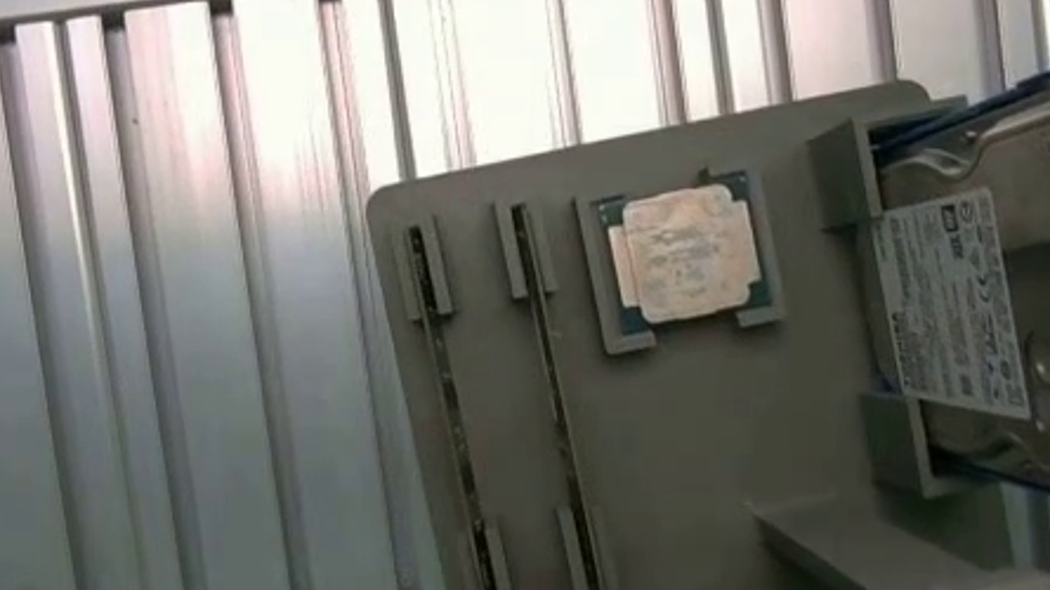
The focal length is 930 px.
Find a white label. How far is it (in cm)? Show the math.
Location: (937, 246)
Opposite edges: (929, 203), (968, 407)
Apparent size = √((968 − 929)² + (407 − 203)²) = 208 px
Real size ≈ 6.1 cm
Distance from the camera = focal length × real size ÷ apparent size = 930 × 6.1 ÷ 208 = 27.3 cm
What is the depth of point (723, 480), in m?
0.33
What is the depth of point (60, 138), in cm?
33.7
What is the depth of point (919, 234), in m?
0.28
